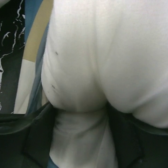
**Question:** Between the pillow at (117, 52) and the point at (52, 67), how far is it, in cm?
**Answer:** The distance is about 5 cm.

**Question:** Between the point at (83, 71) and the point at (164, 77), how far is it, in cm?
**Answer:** The distance is about 5 cm.

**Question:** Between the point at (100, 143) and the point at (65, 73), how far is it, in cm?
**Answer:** The distance is about 7 cm.

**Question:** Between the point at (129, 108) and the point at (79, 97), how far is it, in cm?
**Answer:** The distance is about 4 cm.

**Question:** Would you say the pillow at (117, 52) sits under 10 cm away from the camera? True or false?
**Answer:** true

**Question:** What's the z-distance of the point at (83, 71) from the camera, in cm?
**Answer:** It's 9 cm away.

